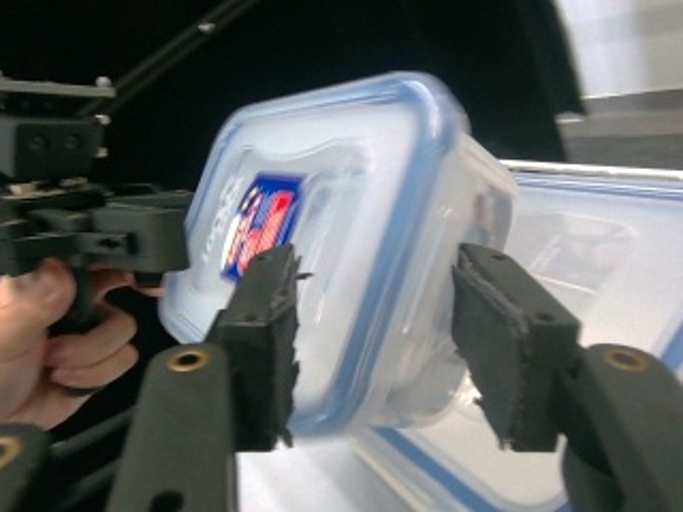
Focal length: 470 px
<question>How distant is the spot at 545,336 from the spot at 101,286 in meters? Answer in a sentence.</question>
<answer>Measured in 3D, the distance from the spot at 101,286 to the spot at 545,336 is 0.233 m.</answer>
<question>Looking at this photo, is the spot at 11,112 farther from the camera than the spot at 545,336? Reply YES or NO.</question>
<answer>YES</answer>
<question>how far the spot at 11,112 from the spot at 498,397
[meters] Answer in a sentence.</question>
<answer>Measured point to point, the spot at 11,112 and the spot at 498,397 are 0.247 m apart.</answer>
